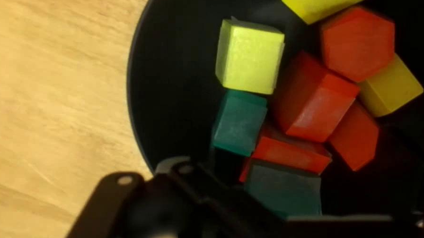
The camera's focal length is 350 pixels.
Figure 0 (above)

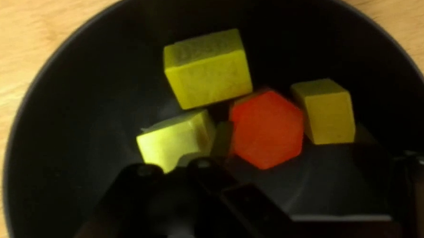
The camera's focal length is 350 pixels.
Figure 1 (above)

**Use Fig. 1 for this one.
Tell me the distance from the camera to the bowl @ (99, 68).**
about 15.2 cm

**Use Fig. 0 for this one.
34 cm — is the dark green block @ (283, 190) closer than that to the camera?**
yes

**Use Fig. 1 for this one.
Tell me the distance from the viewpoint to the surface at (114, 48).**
about 14.8 cm

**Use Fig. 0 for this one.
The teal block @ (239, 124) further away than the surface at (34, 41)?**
no

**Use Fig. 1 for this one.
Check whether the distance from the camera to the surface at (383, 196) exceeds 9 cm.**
yes

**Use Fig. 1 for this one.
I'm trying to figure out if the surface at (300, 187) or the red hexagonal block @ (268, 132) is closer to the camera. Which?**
the red hexagonal block @ (268, 132)

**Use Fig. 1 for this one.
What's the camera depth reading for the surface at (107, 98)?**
about 17.1 cm

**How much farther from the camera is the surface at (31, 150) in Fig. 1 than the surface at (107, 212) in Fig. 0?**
4.4 cm

